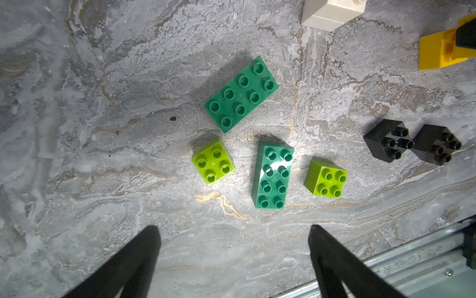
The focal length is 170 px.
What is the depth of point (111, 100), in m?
0.148
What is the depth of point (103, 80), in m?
0.144
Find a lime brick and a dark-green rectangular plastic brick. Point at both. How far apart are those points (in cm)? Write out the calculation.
Lime brick: at (212, 162), depth ~ 15.4 cm
Dark-green rectangular plastic brick: at (253, 85), depth ~ 14.3 cm
Difference in the image plane ~ 7.2 cm
Depth difference = 15.4 - 14.3 = 1.1 cm
Distance = sqrt(difference in the image plane**2 + depth difference**2) = sqrt(7.2**2 + 1.1**2) = 7.3 cm
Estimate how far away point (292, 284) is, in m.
0.226
